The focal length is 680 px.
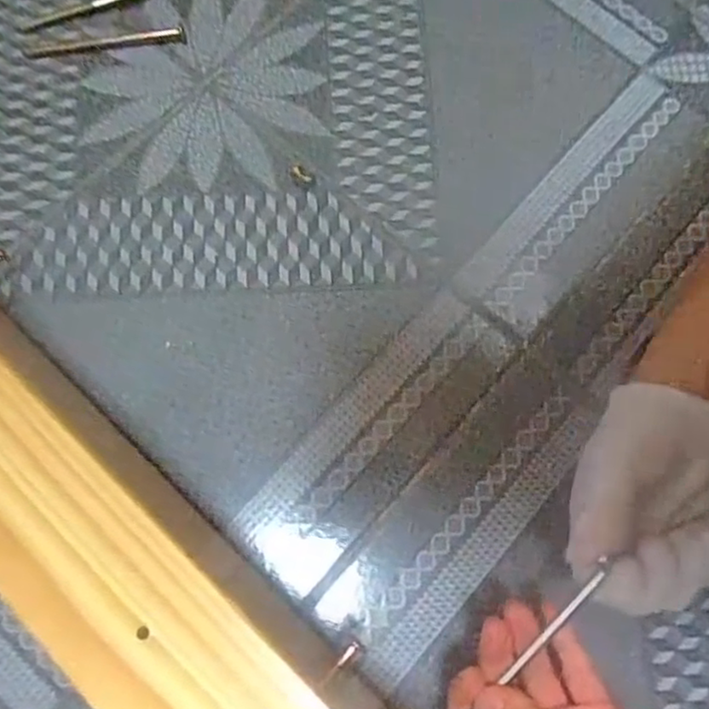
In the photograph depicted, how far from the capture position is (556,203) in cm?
48.0

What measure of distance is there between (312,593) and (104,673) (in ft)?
0.502

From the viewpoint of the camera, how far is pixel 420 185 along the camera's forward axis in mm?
481

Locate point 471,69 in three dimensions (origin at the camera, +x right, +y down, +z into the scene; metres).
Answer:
(0.087, -0.212, 0.503)

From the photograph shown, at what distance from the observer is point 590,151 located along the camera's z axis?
19.29 inches

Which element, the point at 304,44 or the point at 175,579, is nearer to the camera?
the point at 175,579

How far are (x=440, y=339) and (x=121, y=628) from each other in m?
0.261

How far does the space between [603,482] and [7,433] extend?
0.285 metres

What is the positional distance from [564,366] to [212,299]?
0.783 feet

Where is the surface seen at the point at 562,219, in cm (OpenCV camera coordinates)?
(14.7, -9.5, 47.7)

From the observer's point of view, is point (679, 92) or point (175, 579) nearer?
point (175, 579)

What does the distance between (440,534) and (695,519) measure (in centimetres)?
14.4

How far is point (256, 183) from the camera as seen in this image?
47.6 centimetres

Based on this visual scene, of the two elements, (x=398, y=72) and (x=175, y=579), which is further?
(x=398, y=72)

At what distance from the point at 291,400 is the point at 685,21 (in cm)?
41.6

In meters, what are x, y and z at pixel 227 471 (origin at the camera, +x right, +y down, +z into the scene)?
(-0.080, 0.074, 0.429)

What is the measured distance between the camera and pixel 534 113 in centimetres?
49.7

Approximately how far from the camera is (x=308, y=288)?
0.459m

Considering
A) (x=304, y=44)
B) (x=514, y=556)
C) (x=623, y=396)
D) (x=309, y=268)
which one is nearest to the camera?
(x=623, y=396)

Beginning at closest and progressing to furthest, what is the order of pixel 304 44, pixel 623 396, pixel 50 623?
pixel 50 623
pixel 623 396
pixel 304 44

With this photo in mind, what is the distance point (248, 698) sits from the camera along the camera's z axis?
274mm

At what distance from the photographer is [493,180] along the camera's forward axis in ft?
1.584

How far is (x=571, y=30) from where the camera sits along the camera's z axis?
514 millimetres
